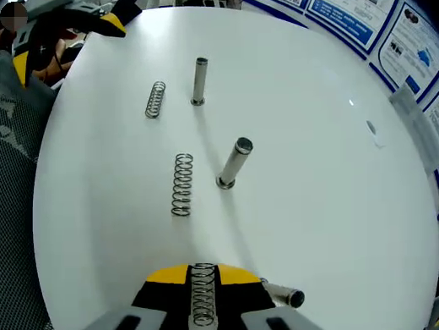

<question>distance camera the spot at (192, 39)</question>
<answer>11.7 inches</answer>
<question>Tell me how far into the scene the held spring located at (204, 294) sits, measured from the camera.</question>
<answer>4.4 inches</answer>
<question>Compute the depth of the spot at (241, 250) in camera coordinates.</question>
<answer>5.3 inches</answer>
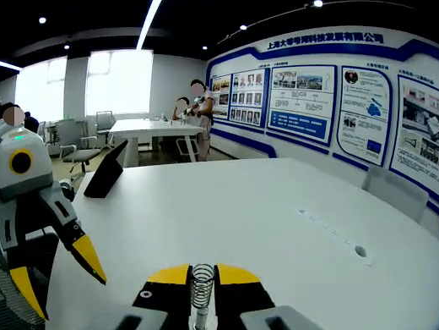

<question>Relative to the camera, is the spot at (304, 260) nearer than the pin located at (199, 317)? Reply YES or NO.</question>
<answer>NO</answer>
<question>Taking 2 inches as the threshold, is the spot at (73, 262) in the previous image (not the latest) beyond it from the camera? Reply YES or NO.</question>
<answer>YES</answer>
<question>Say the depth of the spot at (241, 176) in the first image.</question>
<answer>6.5 inches</answer>
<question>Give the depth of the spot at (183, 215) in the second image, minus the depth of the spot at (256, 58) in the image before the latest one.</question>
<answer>3.7 inches</answer>
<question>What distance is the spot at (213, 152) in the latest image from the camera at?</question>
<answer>171.2 inches</answer>
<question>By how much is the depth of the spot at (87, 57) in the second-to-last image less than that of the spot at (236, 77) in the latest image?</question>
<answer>128.8 inches</answer>
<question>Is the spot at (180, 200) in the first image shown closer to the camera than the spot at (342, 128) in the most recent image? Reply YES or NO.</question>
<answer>YES</answer>
